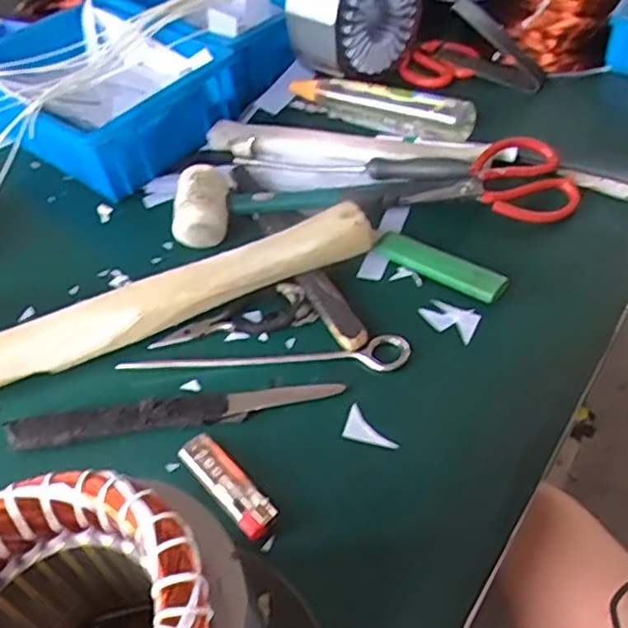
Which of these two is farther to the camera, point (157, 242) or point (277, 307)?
point (157, 242)

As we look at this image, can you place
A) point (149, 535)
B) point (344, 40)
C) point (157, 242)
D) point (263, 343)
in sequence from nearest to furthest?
point (149, 535) → point (263, 343) → point (157, 242) → point (344, 40)

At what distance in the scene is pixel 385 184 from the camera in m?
0.620

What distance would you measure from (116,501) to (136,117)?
0.459m

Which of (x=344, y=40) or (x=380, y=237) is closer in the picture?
(x=380, y=237)

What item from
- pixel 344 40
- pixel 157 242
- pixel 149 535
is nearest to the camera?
pixel 149 535

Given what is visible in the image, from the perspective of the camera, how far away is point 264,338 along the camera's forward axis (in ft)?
1.728

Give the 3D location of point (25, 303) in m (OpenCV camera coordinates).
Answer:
(-0.261, -0.009, 0.595)

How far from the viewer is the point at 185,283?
52.4cm

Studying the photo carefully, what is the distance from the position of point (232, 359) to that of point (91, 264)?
19.8 cm

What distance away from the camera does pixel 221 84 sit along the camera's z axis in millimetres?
701

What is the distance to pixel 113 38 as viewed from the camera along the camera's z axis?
0.783 metres

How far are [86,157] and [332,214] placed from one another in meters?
0.264

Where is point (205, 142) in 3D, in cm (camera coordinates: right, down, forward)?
(-11.7, -18.5, 71.3)

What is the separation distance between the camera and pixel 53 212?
68.1 cm

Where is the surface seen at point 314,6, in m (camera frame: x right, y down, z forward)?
(0.000, -0.313, 0.670)

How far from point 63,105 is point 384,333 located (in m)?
0.418

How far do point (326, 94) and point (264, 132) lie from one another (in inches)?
3.43

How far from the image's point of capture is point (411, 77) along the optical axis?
77.9 centimetres

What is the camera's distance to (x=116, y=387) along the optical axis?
0.503 metres

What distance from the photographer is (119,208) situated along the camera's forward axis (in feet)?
2.192

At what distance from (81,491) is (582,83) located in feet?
2.186

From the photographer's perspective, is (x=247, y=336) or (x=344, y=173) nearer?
(x=247, y=336)
